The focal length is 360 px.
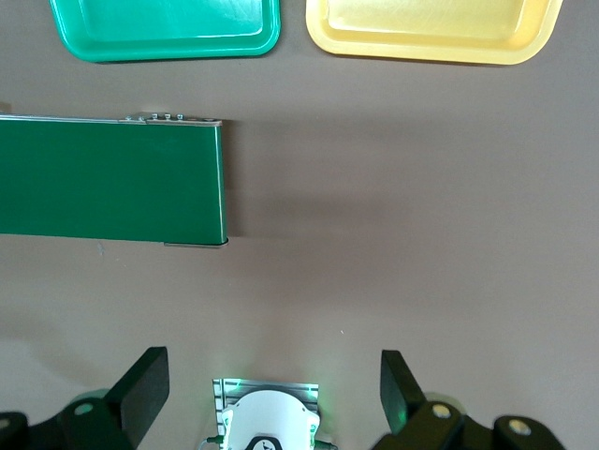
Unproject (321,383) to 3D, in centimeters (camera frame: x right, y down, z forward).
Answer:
(3.6, 29.1, 66.9)

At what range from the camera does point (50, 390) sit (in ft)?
2.337

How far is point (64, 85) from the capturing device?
0.458 m

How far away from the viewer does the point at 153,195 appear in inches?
17.36

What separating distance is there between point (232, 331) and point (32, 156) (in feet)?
1.266

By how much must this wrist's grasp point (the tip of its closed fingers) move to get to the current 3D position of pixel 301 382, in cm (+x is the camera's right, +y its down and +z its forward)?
(1.1, 22.8, 50.7)

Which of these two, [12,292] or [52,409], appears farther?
[52,409]

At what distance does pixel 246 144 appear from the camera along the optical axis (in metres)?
0.480

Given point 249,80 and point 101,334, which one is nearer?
point 249,80

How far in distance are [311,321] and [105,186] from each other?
36.8 centimetres

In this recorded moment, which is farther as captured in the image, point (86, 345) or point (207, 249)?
point (86, 345)

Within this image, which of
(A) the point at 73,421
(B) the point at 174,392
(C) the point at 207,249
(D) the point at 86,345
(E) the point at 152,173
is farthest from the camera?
(B) the point at 174,392

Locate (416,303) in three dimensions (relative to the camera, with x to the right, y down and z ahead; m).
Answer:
(0.183, 0.123, 0.580)

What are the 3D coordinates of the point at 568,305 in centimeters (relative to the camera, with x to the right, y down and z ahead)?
(42.2, 12.4, 56.8)

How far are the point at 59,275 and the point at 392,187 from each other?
546mm

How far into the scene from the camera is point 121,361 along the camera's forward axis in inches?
26.29

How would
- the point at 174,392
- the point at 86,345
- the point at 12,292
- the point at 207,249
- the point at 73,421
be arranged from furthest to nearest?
the point at 174,392 > the point at 86,345 > the point at 12,292 > the point at 207,249 > the point at 73,421

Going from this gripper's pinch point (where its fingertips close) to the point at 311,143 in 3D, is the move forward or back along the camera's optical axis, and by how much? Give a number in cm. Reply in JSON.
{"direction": "forward", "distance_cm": 31.2}

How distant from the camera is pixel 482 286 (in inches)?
22.06

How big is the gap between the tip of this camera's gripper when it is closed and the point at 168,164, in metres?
0.327

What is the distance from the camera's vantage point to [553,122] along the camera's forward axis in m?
0.450

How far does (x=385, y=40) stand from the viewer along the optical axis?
0.406 m

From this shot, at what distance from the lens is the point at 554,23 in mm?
403

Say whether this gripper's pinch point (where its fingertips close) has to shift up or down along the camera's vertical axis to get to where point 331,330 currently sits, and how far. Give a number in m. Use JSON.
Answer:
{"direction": "down", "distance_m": 0.116}

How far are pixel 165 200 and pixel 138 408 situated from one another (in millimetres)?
353

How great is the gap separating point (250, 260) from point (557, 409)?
63.8 centimetres

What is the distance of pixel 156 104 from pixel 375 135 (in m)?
0.285
